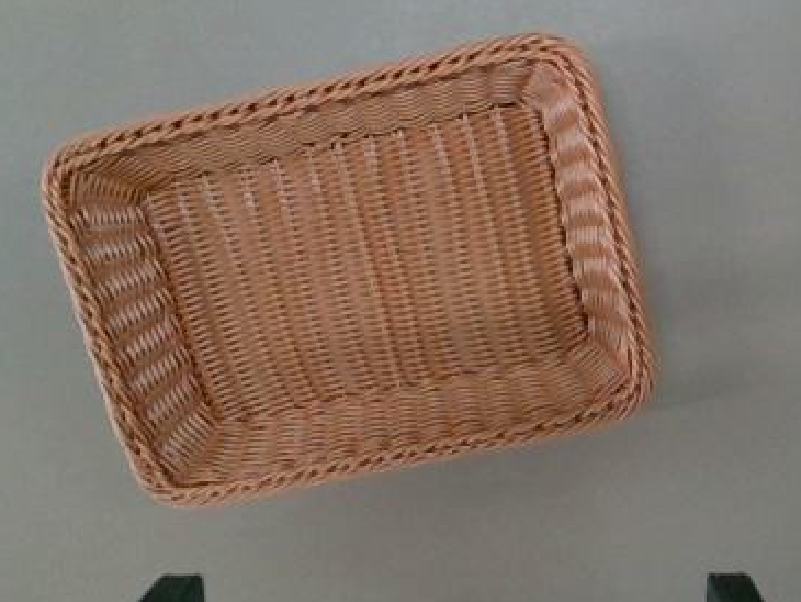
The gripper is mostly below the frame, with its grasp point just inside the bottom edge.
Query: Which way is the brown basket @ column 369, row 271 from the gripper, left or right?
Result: Left.
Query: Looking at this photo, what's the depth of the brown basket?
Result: 58.0 cm.
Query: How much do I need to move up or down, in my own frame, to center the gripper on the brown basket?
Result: Up 2.5 cm.
